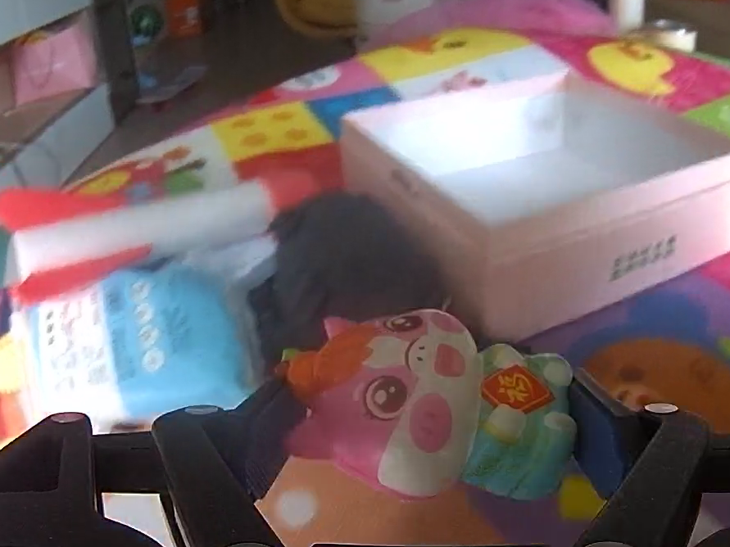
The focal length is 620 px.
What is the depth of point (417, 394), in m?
0.120
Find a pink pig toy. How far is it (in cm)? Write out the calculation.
Pixel: (392, 391)
Edge pixels: (310, 412), (479, 399)
Apparent span = √((479 − 310)² + (412 − 399)²) = 169 px
Physical span ≈ 3.5 cm
Distance = focal length × physical span / apparent span = 620 × 3.5 / 169 = 12.8 cm
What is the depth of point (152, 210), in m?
0.276
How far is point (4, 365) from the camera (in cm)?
26.3
